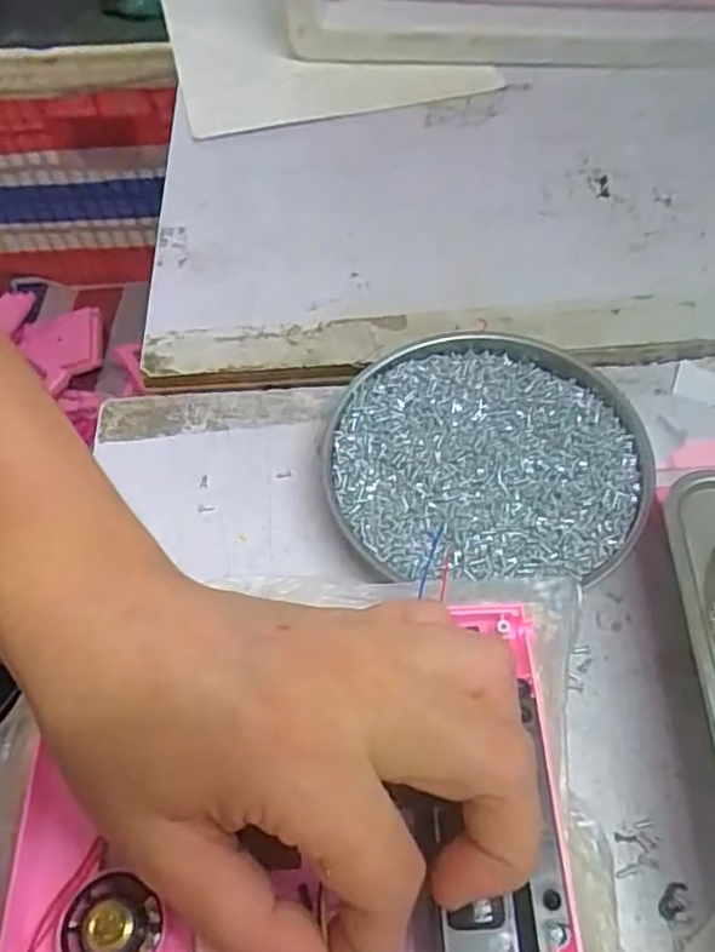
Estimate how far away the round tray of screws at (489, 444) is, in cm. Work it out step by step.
Edges: (322, 461), (654, 459)
Physical span ≈ 14.4 cm
Apparent span = √((654 - 322)² + (461 - 459)²) = 332 px
Focal length ≈ 740 px
Depth = focal length × physical span / apparent span = 740 × 14.4 / 332 = 32.1 cm
